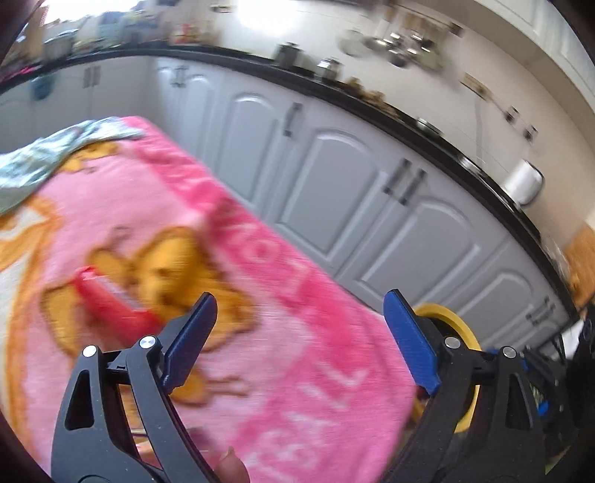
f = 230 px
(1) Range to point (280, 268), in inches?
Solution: Estimated at 10.5 in.
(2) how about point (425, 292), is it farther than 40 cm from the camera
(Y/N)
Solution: Y
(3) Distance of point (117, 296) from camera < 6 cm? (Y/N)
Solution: N
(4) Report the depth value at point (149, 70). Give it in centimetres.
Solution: I'd say 95.7 cm.
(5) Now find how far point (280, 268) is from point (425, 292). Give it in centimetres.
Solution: The distance is about 69.7 cm.
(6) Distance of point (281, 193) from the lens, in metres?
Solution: Roughly 0.883 m from the viewpoint.
